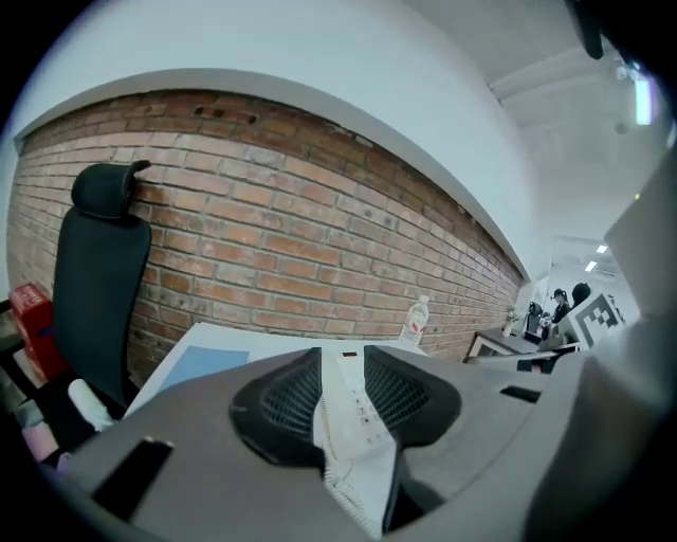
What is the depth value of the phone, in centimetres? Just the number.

30

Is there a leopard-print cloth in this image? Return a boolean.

false

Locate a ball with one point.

not in this picture

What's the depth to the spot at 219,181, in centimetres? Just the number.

36

